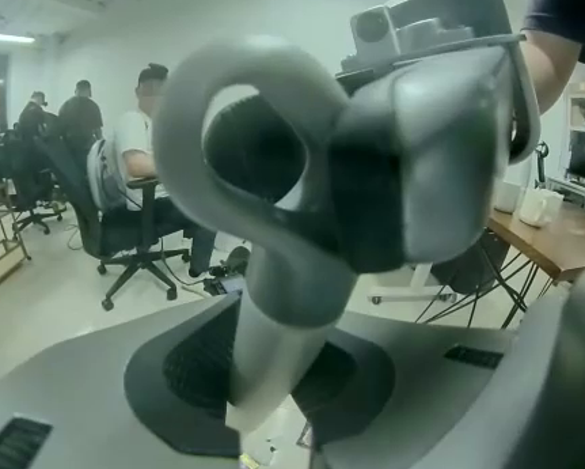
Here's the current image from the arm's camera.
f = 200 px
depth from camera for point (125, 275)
41.0 inches
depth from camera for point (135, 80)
61.4 inches
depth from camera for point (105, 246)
32.4 inches
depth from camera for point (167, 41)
53.3 inches
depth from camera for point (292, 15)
50.4 inches
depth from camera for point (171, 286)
45.3 inches
